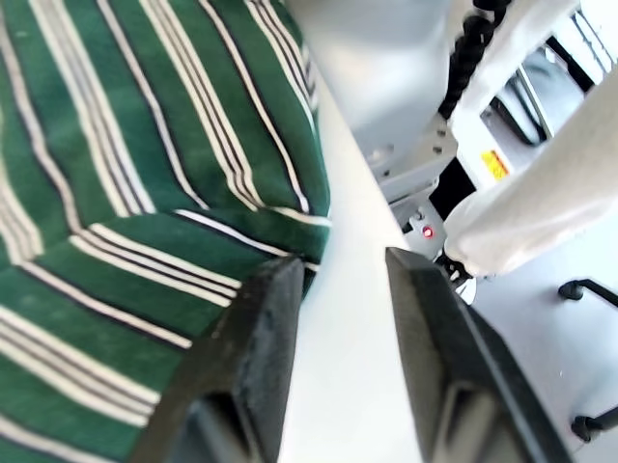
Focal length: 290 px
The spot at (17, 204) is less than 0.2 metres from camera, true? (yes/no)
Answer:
Yes.
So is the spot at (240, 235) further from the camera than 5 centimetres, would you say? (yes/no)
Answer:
Yes.
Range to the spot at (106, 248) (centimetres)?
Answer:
11.4 centimetres.
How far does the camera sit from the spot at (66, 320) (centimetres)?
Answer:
11.1 centimetres.
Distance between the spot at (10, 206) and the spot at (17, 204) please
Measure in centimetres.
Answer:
0.3 centimetres.
